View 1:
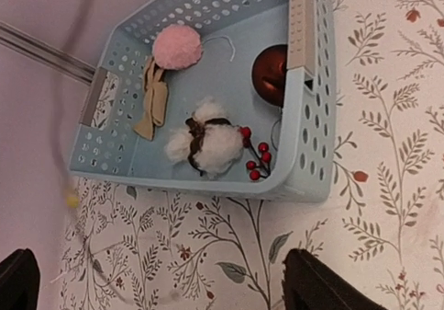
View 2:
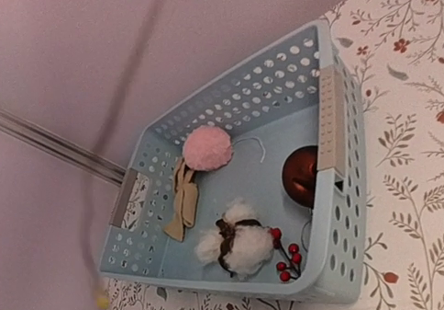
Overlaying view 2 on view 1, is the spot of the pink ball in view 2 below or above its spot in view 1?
below
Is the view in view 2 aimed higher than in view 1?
yes
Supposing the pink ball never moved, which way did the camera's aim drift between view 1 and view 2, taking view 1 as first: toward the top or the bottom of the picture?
the top
